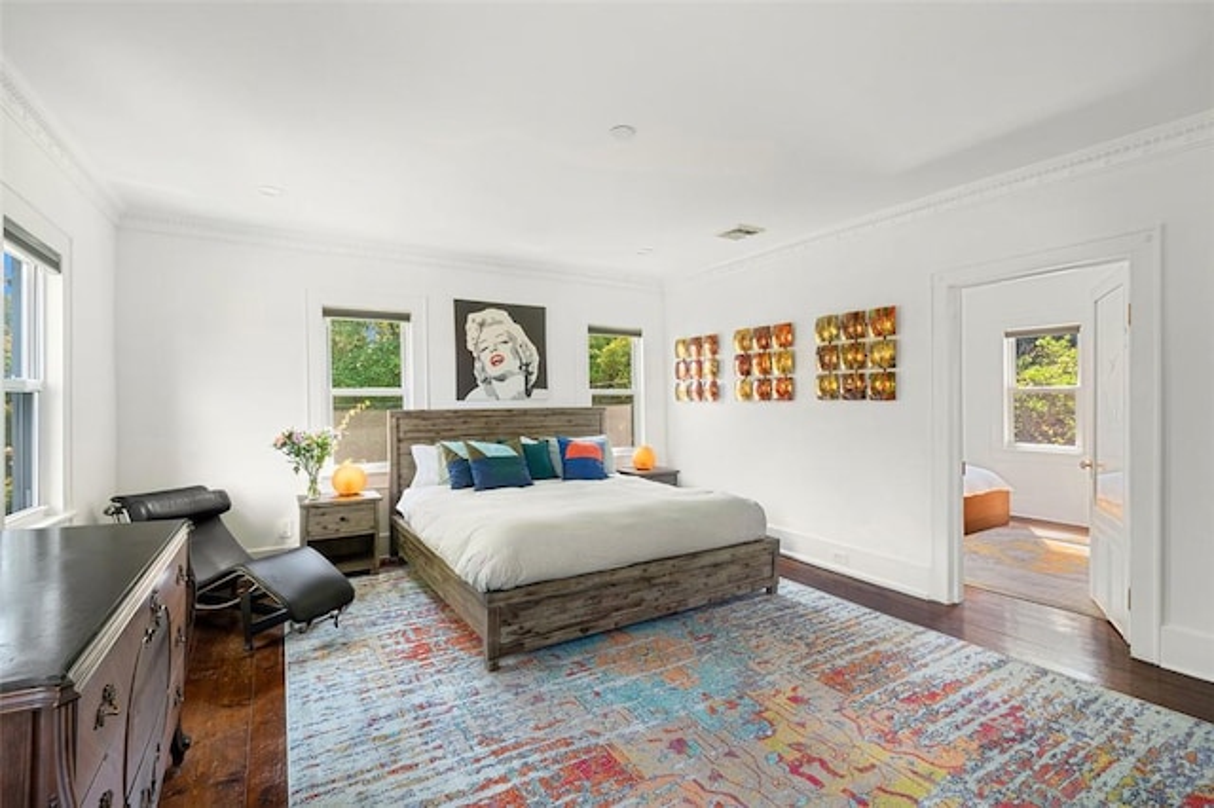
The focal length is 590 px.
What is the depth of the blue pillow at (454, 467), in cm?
470.3
